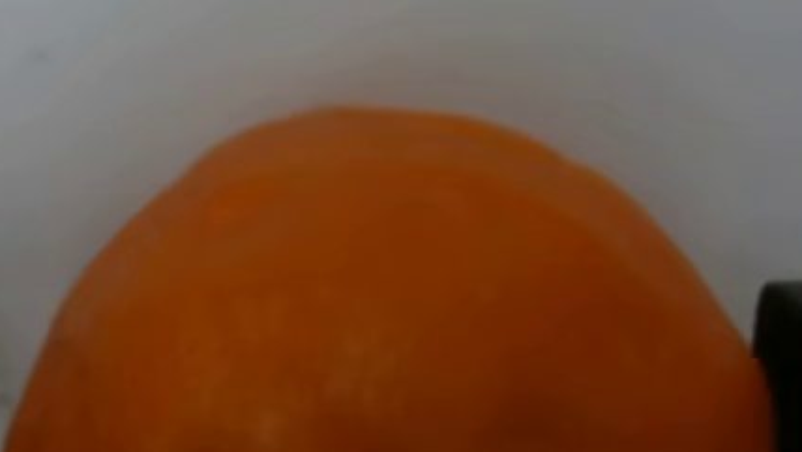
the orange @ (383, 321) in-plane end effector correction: Right 0.3 cm; up 2.4 cm
